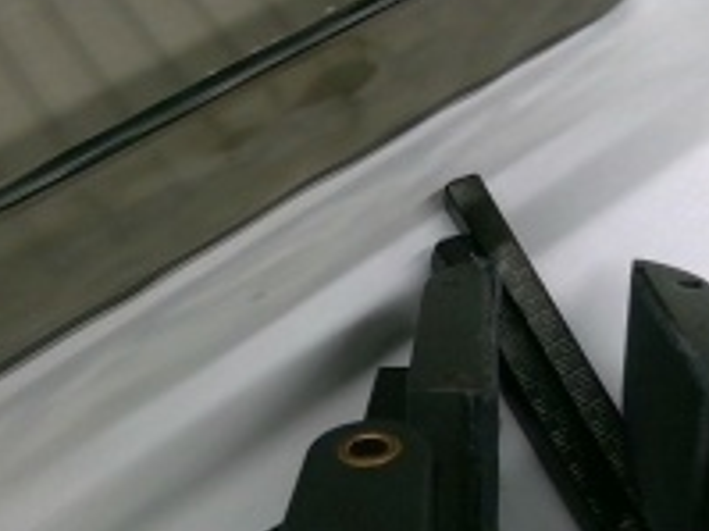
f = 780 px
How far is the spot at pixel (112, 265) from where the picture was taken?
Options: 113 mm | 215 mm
113 mm
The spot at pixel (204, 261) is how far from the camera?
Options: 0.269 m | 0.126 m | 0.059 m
0.126 m
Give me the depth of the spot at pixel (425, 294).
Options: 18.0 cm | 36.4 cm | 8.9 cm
8.9 cm
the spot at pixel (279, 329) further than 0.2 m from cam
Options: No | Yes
No
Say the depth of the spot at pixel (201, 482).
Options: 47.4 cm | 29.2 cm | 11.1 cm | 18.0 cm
11.1 cm
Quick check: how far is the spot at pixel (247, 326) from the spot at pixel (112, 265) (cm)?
2.1 cm
